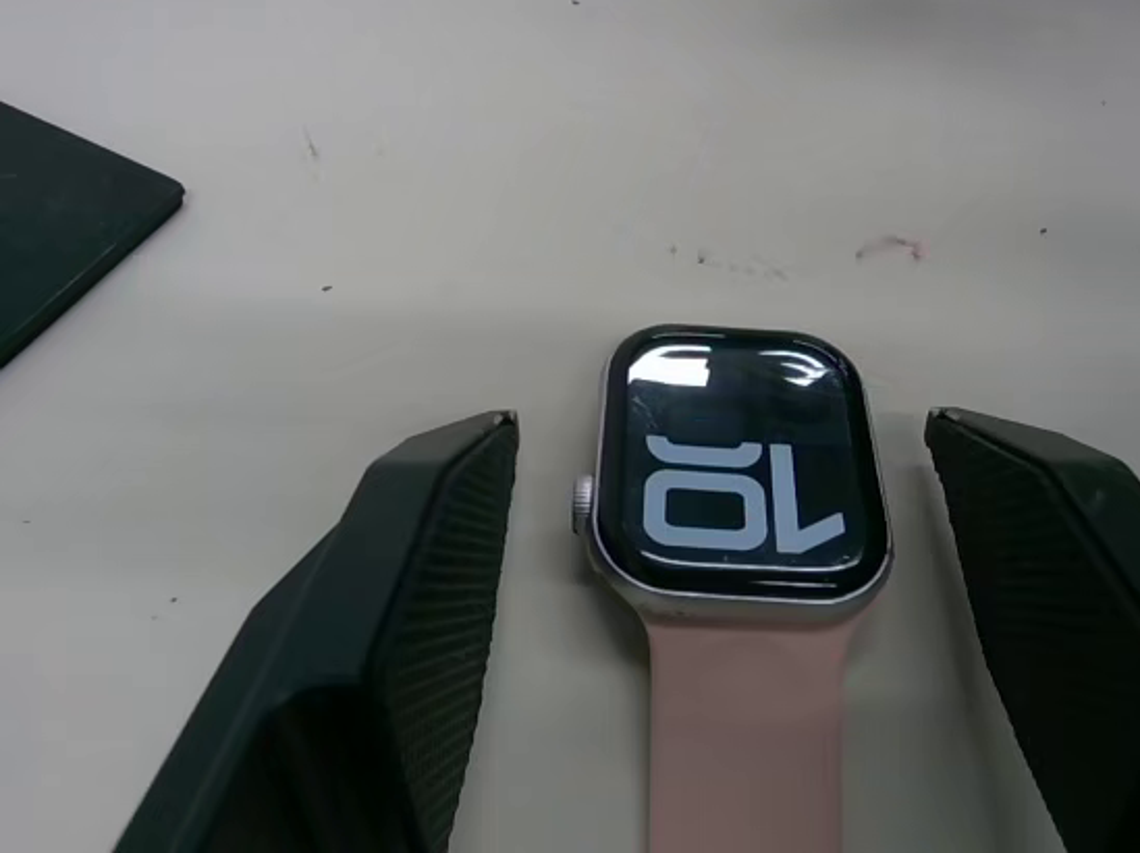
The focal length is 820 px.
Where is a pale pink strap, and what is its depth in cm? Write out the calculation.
Position in the image: (744, 698)
Edges: (653, 736), (839, 736)
Apparent span = 839 − 653 = 186 px
Actual span ≈ 2.1 cm
Distance = focal length × actual span / apparent span = 820 × 2.1 / 186 = 9.3 cm
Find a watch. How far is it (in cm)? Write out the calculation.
Position in the image: (731, 509)
Edges: (613, 589), (879, 589)
Apparent span = 879 − 613 = 266 px
Actual span ≈ 3.1 cm
Distance = focal length × actual span / apparent span = 820 × 3.1 / 266 = 9.6 cm
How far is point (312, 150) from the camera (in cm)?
14.2
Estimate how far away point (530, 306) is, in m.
0.126
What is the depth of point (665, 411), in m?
0.106
